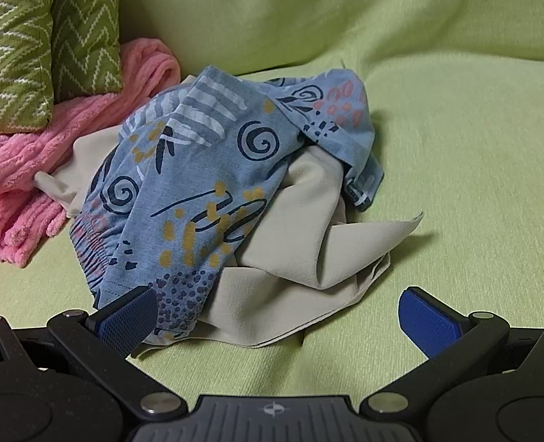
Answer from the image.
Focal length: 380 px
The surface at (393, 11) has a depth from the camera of 430mm.
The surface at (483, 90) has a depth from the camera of 359mm.
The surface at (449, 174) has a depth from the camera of 285mm.
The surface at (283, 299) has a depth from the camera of 237mm.
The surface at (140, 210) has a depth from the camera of 226mm.
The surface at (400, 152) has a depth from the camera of 322mm.
